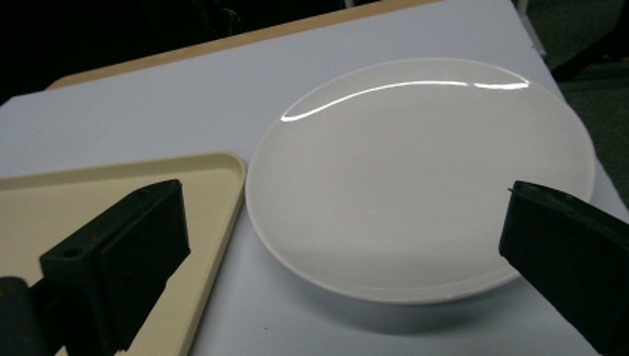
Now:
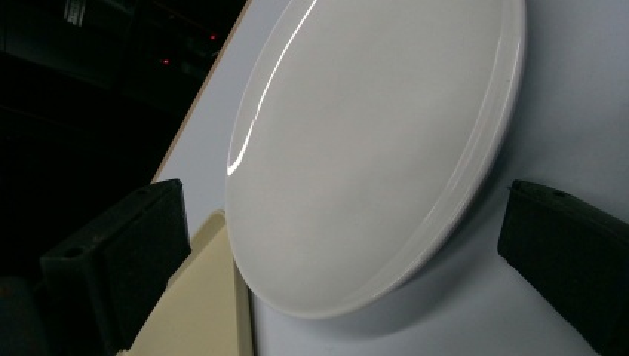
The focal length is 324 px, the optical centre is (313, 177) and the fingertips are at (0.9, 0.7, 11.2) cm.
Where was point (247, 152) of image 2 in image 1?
[308, 118]
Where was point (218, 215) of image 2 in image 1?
[230, 157]
